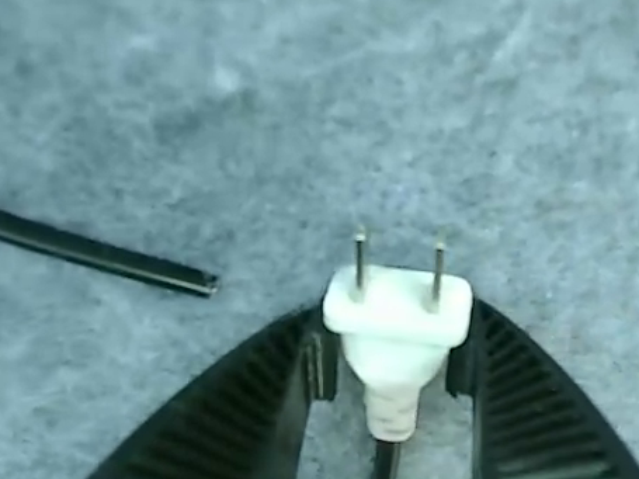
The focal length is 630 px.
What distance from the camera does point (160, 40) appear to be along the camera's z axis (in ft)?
0.305

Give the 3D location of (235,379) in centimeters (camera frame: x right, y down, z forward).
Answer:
(-1.3, 2.2, 10.4)

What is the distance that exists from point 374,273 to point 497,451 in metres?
0.035

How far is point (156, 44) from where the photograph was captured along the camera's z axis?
0.306ft

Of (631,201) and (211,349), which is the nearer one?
(631,201)

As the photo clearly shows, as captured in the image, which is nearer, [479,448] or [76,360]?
[479,448]

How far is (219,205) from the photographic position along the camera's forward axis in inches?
4.20

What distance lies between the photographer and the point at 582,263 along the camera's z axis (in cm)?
10.6

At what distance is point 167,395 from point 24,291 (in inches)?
1.31

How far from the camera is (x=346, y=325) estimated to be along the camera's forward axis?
0.355 ft

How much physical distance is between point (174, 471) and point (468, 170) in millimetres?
60

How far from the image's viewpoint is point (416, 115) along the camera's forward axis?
0.095 meters

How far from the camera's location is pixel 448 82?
0.091m

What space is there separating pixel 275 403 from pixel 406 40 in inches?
2.28

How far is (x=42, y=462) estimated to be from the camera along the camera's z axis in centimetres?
14.7

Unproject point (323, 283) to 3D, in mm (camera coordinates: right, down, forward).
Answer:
(1, 8, 113)

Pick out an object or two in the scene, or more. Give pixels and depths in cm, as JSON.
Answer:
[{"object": "plug", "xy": [395, 332], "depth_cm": 10.7}]
